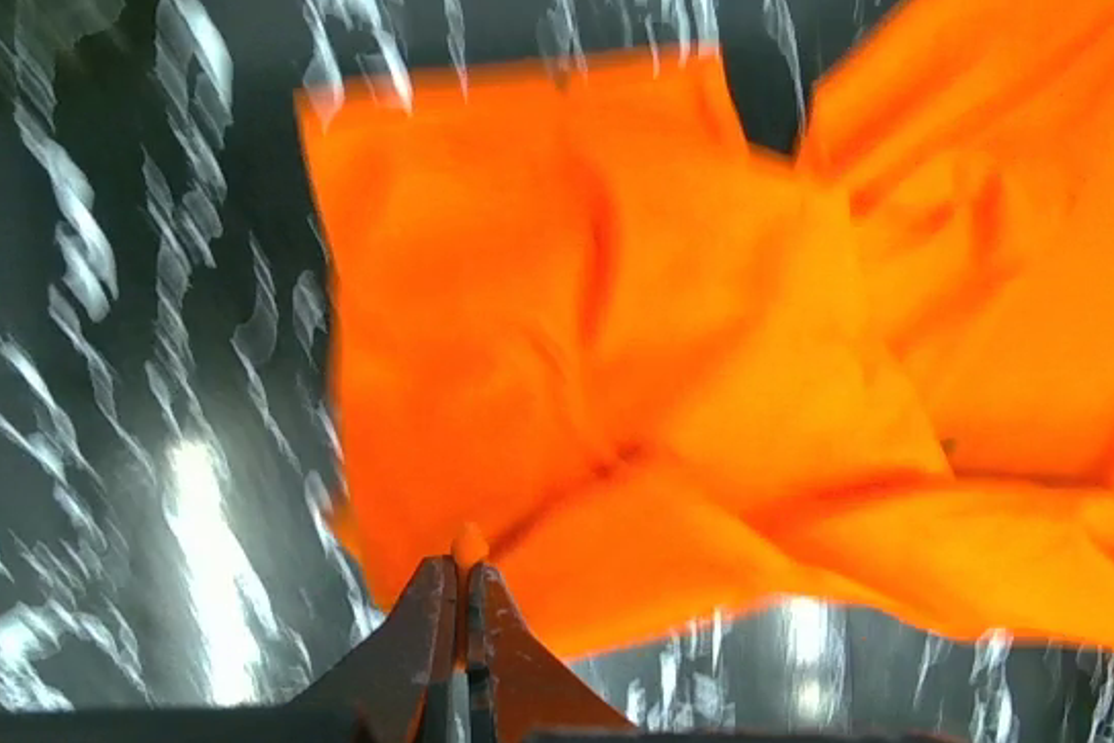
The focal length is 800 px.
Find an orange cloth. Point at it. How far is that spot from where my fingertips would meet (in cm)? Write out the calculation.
Where the fingertips would meet: at (465, 584), depth ≈ 14.9 cm
Orange cloth: at (707, 375), depth ≈ 32.2 cm
Forward = object depth - fingertip depth = 32.2 - 14.9 = 17.3 cm
Right of the fingertips ≈ 9.5 cm
Down from the fingertips ≈ -6.2 cm
Distance = √(forward² + right² + down²) = √(17.3² + 9.5² + (-6.2)²) = 20.7 cm
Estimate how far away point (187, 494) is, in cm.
30.9
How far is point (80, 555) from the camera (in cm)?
30.7
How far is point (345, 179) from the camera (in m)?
0.297
